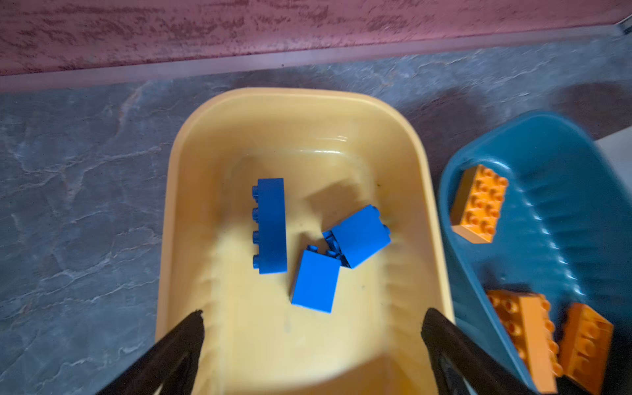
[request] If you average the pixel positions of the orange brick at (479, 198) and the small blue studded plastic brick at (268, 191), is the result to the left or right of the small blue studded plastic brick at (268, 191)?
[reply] right
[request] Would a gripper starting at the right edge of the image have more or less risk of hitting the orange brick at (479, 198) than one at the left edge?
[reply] more
